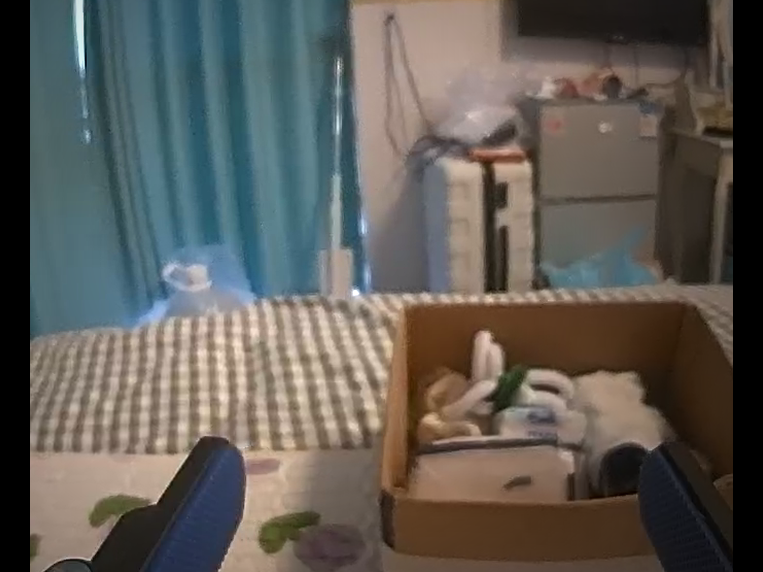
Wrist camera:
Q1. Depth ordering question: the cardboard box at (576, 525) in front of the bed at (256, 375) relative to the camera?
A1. Yep

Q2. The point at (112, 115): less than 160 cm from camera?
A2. Nope

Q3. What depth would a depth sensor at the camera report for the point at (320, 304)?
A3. 66.4 cm

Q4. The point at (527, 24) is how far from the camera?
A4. 190.9 cm

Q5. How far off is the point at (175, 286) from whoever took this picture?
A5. 158.2 cm

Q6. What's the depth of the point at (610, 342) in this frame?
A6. 43.6 cm

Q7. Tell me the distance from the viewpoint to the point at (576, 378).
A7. 43.6 cm

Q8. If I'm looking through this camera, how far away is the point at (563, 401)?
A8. 41.0 cm

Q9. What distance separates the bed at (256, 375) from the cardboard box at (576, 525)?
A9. 34.8 cm

